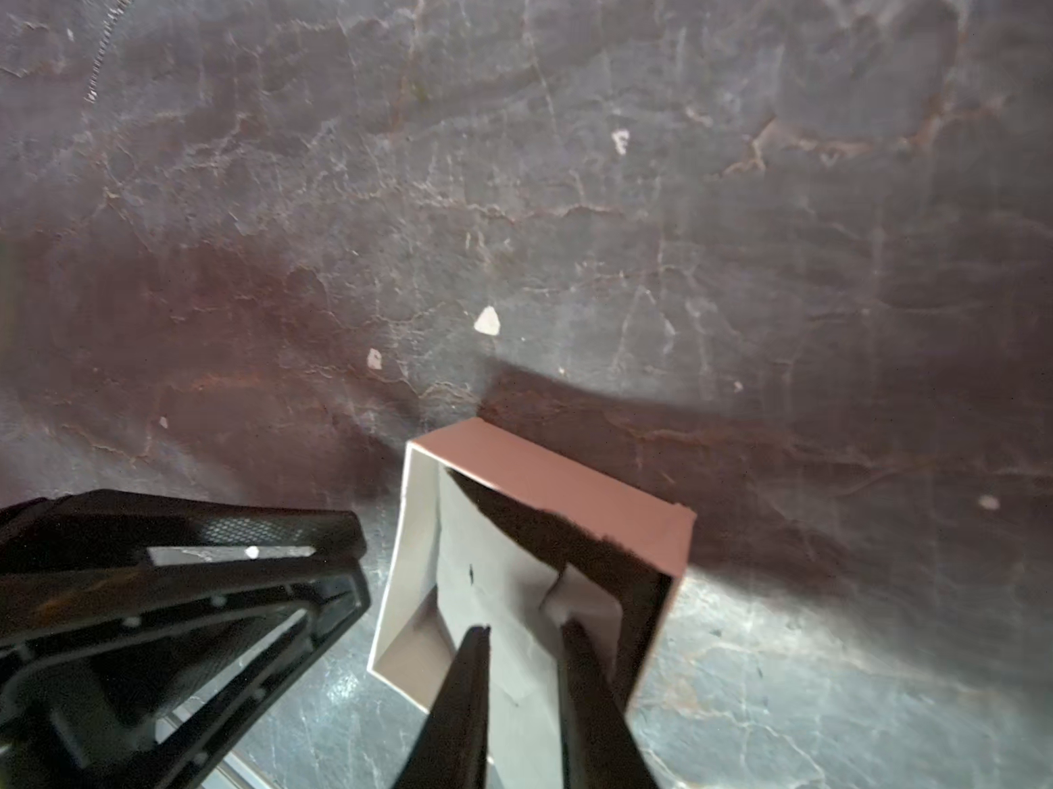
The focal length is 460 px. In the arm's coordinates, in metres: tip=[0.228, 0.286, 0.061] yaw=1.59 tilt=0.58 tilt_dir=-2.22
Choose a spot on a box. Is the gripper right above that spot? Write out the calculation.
Box: at (419, 654)
Where the gripper would land: (525, 649)
Gap right in the picture ≈ -0.045 m
Gap up in the picture ≈ -0.027 m
Picture right, in the arm's axes = (cos(yaw), sin(yaw)) = (cos(1.59), sin(1.59)) = (-0.019, 1.000)
Picture up, in the arm's axes = (-sin(yaw), cos(yaw)) = (-1.000, -0.019)
Move = gap right · picture right + gap up · picture up = -0.045 · (-0.019, 1.000) + (-0.027) · (-1.000, -0.019) = (0.028, -0.044) m
New position = tip + move = (0.228, 0.286) + (0.028, -0.044) = (0.256, 0.242) m
Distance to move = √(0.028² + (-0.044)²) = 0.052 m
Lined up (within 0.02 m)? 0.052 ≥ 0.02, so no
